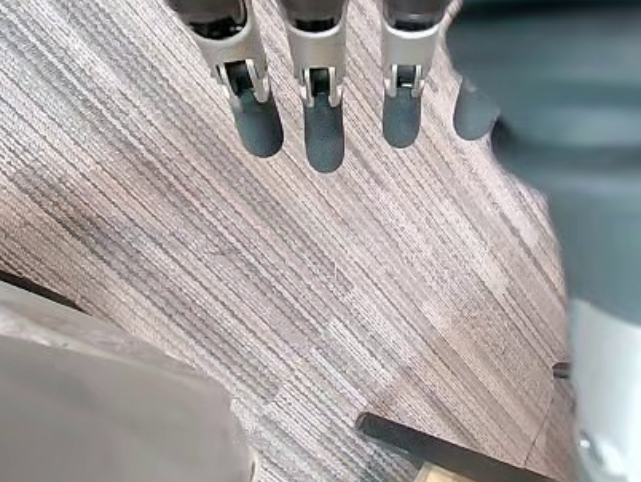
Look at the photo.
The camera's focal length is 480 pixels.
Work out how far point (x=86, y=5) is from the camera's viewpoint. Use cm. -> 40.5
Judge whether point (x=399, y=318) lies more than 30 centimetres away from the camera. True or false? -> true
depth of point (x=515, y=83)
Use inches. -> 1.8
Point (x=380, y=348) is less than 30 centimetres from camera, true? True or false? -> false
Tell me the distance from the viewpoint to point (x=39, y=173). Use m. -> 0.383
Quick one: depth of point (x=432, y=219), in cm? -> 58.9
